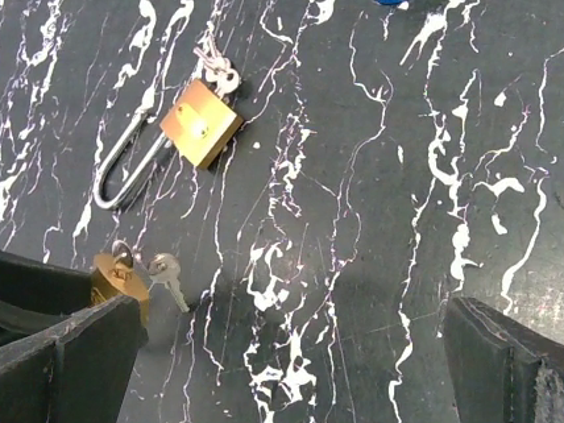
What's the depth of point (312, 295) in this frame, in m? 0.299m from the camera.
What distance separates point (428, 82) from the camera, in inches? It's about 11.6in away.
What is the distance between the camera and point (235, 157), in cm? Point (235, 157) sits about 35.8cm away.
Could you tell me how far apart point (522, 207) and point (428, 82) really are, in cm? Straight line: 9.2cm.
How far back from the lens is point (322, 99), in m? Point (322, 99) sits about 0.331m away.
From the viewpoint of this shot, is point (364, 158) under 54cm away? Yes.
